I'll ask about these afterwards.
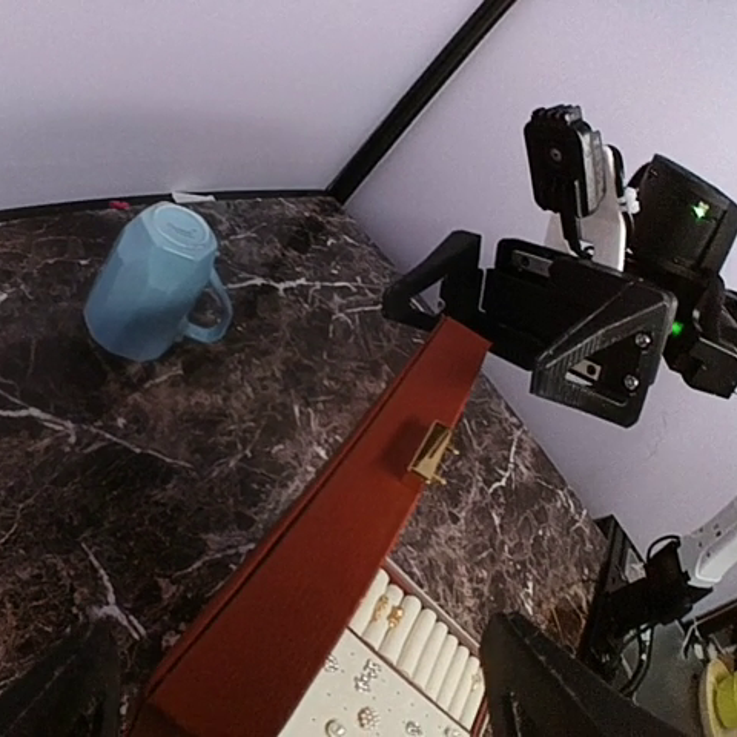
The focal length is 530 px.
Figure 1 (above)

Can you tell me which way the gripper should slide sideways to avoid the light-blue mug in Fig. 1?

Right

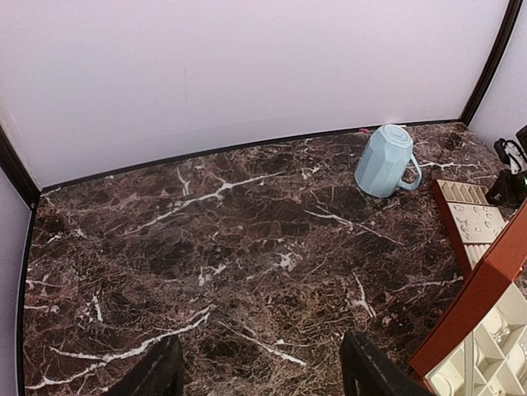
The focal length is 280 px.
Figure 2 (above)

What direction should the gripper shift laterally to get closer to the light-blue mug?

Right

